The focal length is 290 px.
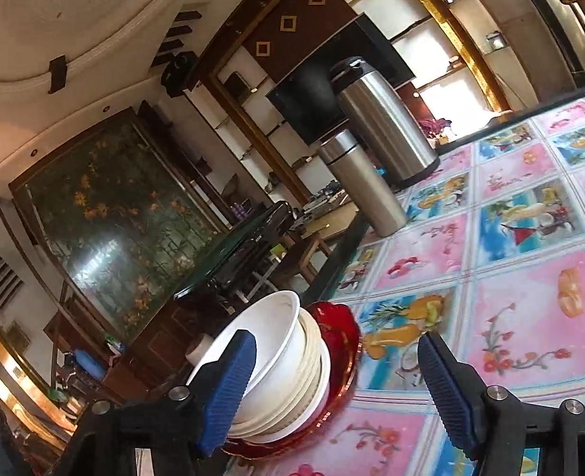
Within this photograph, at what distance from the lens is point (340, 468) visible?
182 millimetres

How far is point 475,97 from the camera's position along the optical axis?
182.3 centimetres

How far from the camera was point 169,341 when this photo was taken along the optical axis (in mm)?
2649

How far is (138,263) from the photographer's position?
2850mm

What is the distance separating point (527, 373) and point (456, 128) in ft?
7.862

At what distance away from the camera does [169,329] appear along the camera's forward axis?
8.876ft

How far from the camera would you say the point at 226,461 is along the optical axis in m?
0.268

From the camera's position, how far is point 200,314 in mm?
2229

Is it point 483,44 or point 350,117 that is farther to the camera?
point 483,44

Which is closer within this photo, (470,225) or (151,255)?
(470,225)

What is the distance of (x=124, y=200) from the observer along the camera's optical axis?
2930 millimetres

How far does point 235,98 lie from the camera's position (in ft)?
9.779

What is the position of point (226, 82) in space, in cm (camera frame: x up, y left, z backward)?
(174.2, 78.8, -291.1)

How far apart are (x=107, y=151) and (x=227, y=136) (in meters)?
1.508

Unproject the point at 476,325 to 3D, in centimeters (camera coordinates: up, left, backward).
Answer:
(-7.5, -15.8, -20.8)

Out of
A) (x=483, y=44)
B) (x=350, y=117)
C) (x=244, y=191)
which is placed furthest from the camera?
(x=244, y=191)

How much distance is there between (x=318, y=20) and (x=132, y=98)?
245.4 cm

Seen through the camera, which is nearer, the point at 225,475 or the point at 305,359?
the point at 305,359

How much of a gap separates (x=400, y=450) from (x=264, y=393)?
0.112 metres

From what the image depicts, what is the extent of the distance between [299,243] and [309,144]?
4.199 ft

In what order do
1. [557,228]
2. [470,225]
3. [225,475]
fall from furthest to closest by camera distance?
[470,225], [225,475], [557,228]

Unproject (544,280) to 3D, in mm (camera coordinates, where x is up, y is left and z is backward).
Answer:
(-34, -216, -180)

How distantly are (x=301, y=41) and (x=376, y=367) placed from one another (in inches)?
109.14
